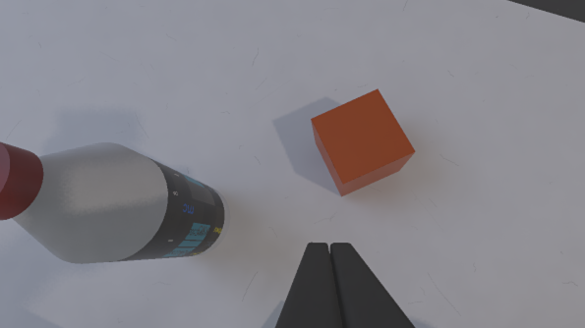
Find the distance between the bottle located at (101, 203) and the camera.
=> about 141 mm
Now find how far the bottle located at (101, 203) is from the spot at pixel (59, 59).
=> about 337 mm
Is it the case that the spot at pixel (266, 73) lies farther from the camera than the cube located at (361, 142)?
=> yes
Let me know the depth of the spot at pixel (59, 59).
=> about 367 mm
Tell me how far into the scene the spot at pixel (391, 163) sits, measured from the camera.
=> about 219 mm
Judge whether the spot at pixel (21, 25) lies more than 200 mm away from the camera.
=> yes
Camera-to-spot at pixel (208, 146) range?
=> about 304 mm
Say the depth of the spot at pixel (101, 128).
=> about 330 mm
